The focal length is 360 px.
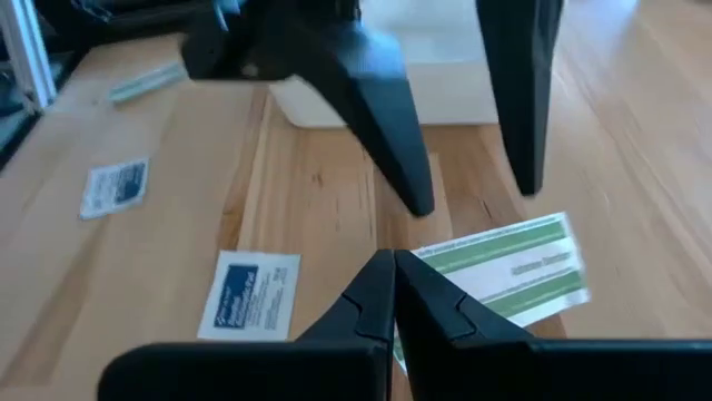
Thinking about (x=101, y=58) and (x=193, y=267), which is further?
(x=101, y=58)

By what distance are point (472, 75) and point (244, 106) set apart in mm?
189

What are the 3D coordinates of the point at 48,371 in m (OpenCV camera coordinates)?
(-0.177, 0.095, 0.199)

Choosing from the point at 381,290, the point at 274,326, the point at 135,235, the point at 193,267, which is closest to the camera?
the point at 381,290

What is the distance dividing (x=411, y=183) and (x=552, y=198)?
128 millimetres

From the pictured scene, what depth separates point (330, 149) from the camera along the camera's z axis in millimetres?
262

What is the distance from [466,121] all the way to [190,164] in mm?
209

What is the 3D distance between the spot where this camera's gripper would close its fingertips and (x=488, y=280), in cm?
3.9

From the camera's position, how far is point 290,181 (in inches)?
9.88

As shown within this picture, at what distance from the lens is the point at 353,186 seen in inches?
9.47

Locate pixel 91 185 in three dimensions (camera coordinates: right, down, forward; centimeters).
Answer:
(-21.2, -1.3, 27.7)

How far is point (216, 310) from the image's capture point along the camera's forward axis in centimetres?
20.5

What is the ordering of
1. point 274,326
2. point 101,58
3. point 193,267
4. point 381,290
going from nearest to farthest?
point 381,290, point 274,326, point 193,267, point 101,58

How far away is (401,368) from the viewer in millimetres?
174

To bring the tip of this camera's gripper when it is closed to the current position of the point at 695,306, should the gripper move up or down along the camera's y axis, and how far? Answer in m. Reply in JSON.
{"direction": "down", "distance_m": 0.031}

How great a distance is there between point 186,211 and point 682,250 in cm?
29.7

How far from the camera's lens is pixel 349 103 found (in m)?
0.124

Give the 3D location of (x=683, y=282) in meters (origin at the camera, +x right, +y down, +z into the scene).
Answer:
(0.158, 0.040, 0.176)

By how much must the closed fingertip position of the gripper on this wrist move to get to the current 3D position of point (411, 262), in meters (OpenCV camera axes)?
(0.002, -0.003, -0.016)

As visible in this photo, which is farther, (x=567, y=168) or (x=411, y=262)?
(x=567, y=168)

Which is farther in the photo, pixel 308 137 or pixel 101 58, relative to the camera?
pixel 101 58

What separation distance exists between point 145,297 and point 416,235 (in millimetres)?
168

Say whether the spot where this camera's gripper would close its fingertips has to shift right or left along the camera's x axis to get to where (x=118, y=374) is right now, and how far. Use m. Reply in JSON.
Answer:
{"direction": "left", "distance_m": 0.035}

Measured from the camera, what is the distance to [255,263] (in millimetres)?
218

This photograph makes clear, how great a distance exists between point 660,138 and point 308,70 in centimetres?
23.0

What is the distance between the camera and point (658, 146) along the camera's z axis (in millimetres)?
222

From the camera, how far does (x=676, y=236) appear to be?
0.189 m
